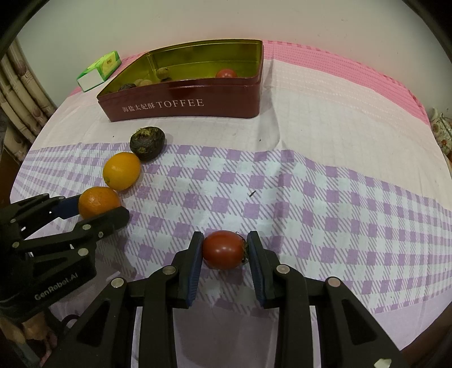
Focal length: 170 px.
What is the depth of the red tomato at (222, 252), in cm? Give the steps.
Actual span ≈ 2.7 cm
Endpoints: (222, 270), (224, 230)
Span in pixels = √((224 - 222)² + (270 - 230)²) = 40 px
Distance from the camera = focal length × actual span / span in pixels = 170 × 2.7 / 40 = 11.5 cm
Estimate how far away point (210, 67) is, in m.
0.258
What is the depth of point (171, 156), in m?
0.170
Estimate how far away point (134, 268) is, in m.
0.126
